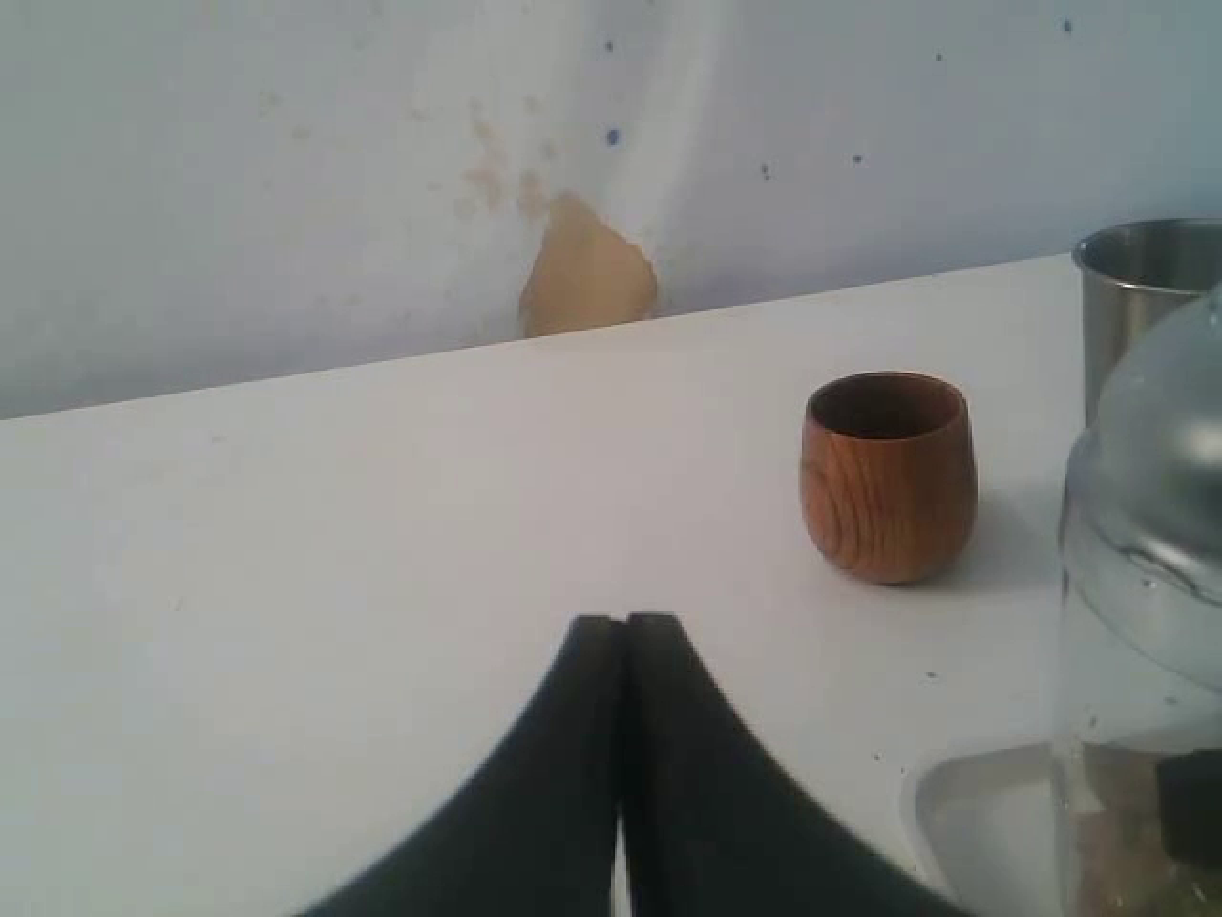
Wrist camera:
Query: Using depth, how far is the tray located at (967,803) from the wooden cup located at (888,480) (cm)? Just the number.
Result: 12.1
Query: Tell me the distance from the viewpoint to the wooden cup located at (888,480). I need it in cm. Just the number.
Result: 37.8
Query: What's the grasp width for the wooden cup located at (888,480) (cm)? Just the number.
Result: 7.2
